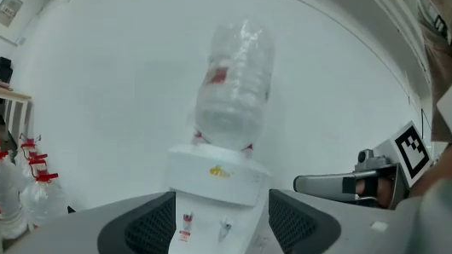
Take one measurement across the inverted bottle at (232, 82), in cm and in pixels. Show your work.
Physical span ≈ 22.7 cm
Opposite edges: (205, 75), (268, 91)
Span in pixels = √((268 − 205)² + (91 − 75)²) = 65 px
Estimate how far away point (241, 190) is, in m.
0.324
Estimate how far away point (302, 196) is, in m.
0.066
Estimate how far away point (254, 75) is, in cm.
39.0
